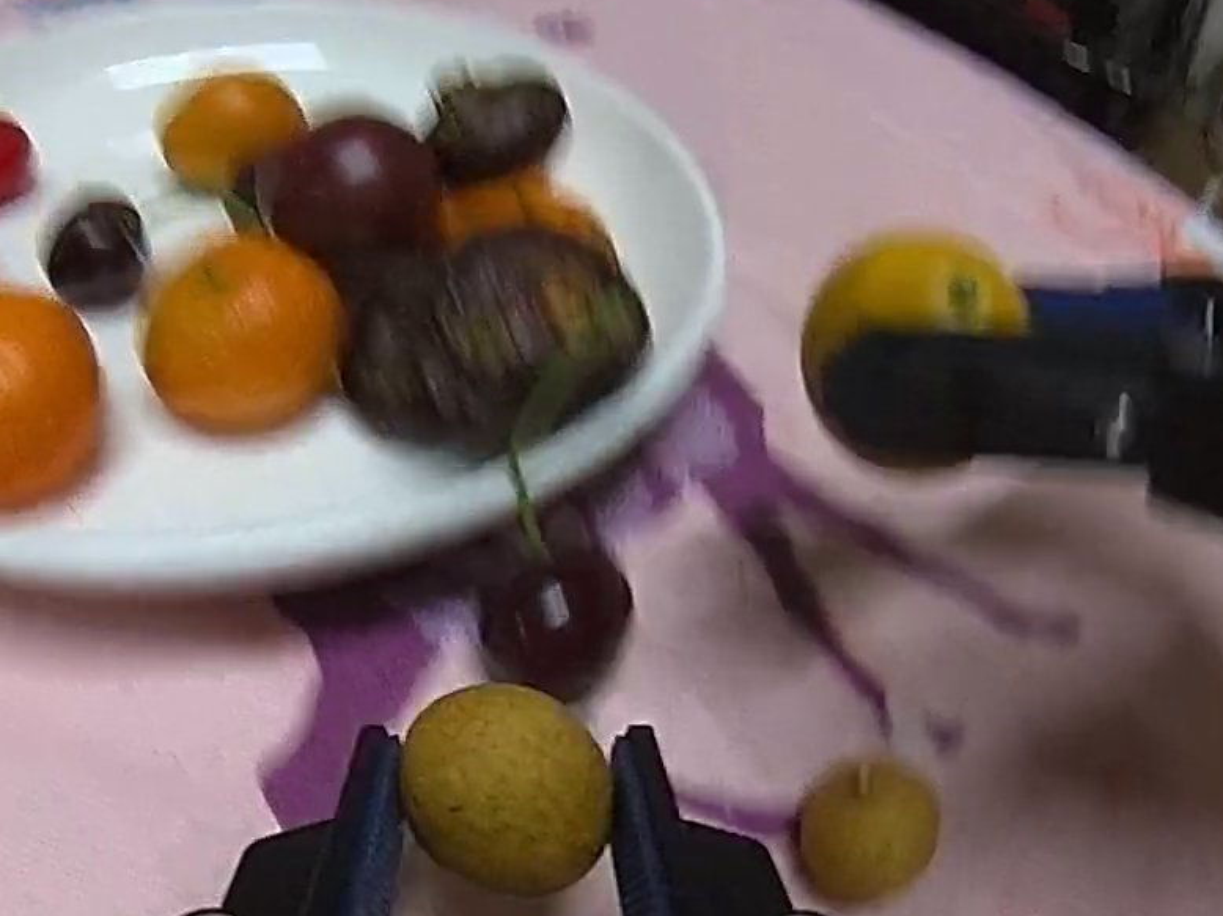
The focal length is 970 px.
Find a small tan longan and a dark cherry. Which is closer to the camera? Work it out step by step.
Small tan longan: pixel (502, 809), depth: about 10.6 cm
Dark cherry: pixel (554, 618), depth: about 16.1 cm
Comparison: 10.6 < 16.1
Closer: small tan longan
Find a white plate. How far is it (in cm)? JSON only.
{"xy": [643, 176], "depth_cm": 25.8}
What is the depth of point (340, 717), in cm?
16.6
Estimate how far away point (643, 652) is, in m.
0.18
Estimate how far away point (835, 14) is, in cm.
43.8
